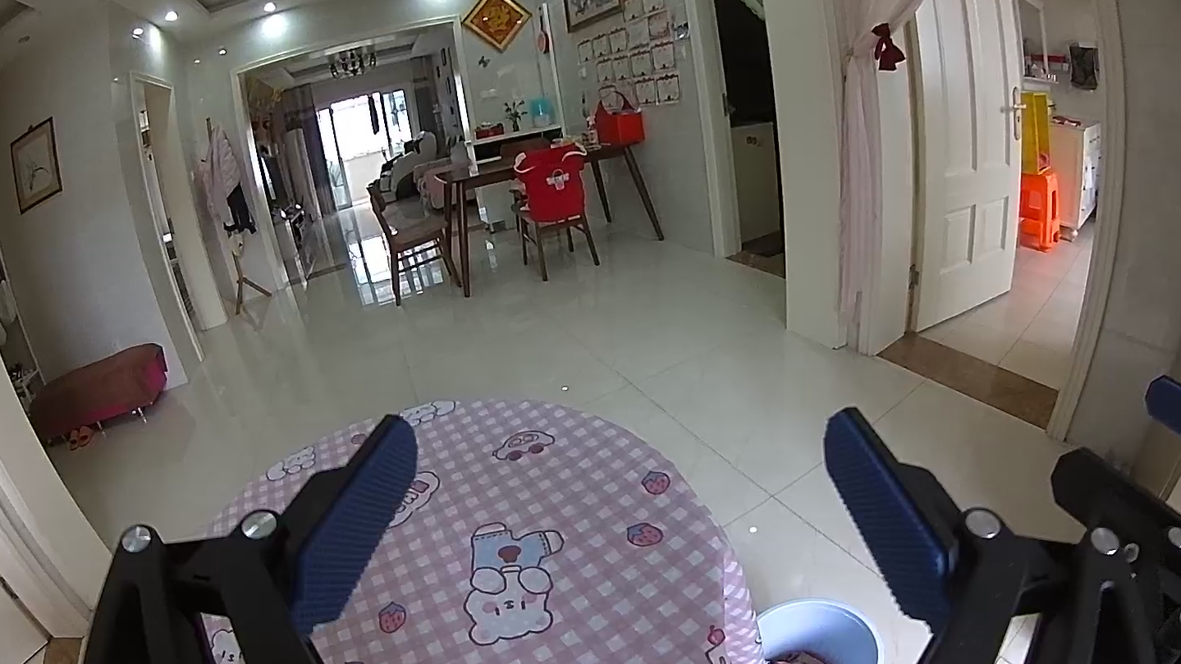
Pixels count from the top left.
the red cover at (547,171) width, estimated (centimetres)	34.0
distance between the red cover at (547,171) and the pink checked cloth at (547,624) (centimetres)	273.9
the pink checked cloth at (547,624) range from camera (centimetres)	31.0
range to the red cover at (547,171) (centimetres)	288.4
